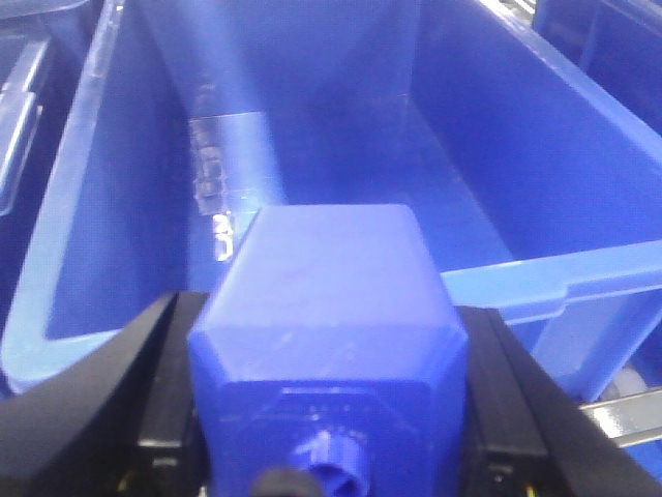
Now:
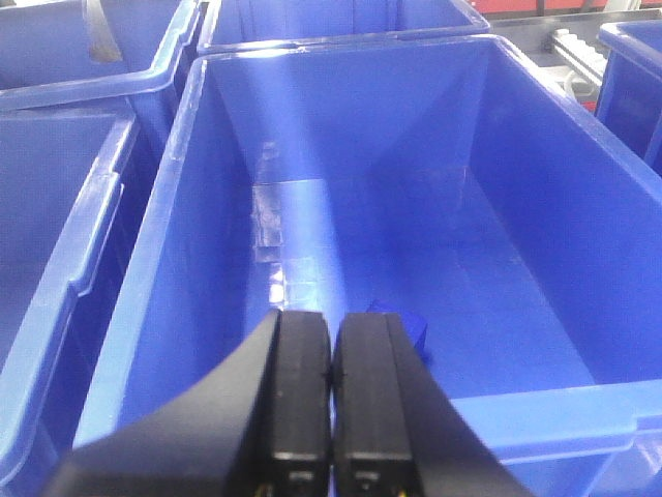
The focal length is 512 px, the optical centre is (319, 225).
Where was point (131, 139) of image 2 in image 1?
[47, 60]
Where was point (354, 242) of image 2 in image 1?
[297, 172]
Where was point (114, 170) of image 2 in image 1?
[29, 90]
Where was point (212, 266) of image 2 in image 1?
[148, 195]
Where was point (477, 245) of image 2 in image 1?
[419, 168]
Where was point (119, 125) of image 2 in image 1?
[32, 46]
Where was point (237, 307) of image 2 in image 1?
[179, 239]
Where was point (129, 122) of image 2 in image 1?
[43, 43]
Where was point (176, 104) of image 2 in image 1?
[94, 22]
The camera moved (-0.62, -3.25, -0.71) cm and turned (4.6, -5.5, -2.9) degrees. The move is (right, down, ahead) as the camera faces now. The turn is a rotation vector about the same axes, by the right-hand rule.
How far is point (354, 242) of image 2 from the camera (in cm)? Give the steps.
Same point in image 1: (297, 172)
Lens distortion: small
Corrected for the turn = (297, 172) rotated by (-4.6, 5.5, 2.9) degrees = (348, 213)
Parallax in y = 213 - 242 = -29 px
Pixels from centre = 213 - 225 = -12 px
Depth = (focal length × move down - pixels from centre × move ahead) / parallax = (512 × (-3.25) - (-12) × (-0.71)) / (-29) = (-1664 - 8.52) / (-29) = -1672.52 / (-29) = 57.7 cm
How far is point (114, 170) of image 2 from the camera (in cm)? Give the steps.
Same point in image 1: (29, 90)
Lens distortion: small
Corrected for the turn = (29, 90) rotated by (-4.6, 5.5, 2.9) degrees = (101, 126)
Parallax in y = 126 - 170 = -44 px
Pixels from centre = 126 - 225 = -99 px
Depth = (focal length × move down - pixels from centre × move ahead) / parallax = (512 × (-3.25) - (-99) × (-0.71)) / (-44) = (-1664 - 70.29) / (-44) = -1734.29 / (-44) = 39.4 cm
